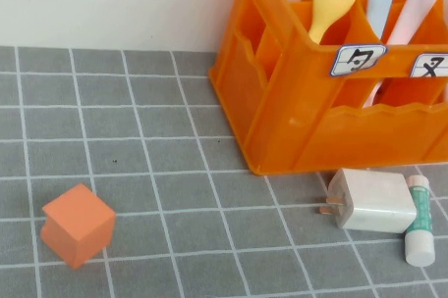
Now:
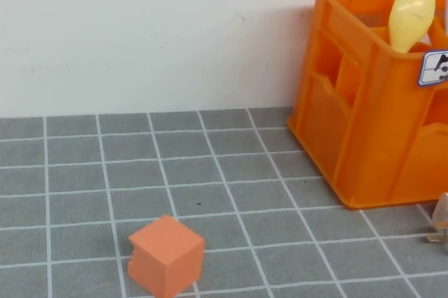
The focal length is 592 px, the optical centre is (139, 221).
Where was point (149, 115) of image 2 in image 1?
[72, 51]
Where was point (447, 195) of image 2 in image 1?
[343, 171]
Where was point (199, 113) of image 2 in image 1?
[124, 53]
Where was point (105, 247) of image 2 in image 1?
[19, 206]
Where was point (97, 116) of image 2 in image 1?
[16, 48]
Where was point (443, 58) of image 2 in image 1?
[357, 52]
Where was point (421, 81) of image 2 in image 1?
[333, 72]
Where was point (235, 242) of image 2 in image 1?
[146, 206]
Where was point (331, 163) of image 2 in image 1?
[244, 127]
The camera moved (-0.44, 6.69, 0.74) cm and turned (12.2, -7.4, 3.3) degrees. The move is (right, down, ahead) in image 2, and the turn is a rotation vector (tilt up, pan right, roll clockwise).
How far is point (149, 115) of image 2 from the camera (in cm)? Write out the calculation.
Same point in image 1: (72, 51)
Lens distortion: small
Corrected for the turn = (72, 51) rotated by (-12.2, 7.4, -3.3) degrees = (144, 184)
Parallax in y = 184 - 115 = 69 px
Pixels from centre = 184 - 221 = -37 px
Depth = (focal length * move down - pixels from centre * move ahead) / parallax = (592 * 6.69 - (-37) * 0.74) / 69 = (3960.48 - (-27.38)) / 69 = 3987.86 / 69 = 57.8 cm
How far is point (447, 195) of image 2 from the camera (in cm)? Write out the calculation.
Same point in image 1: (343, 171)
Lens distortion: small
Corrected for the turn = (343, 171) rotated by (-12.2, 7.4, -3.3) degrees = (434, 284)
Parallax in y = 284 - 195 = 89 px
Pixels from centre = 284 - 221 = 63 px
Depth = (focal length * move down - pixels from centre * move ahead) / parallax = (592 * 6.69 - 63 * 0.74) / 89 = (3960.48 - 46.62) / 89 = 3913.86 / 89 = 44.0 cm
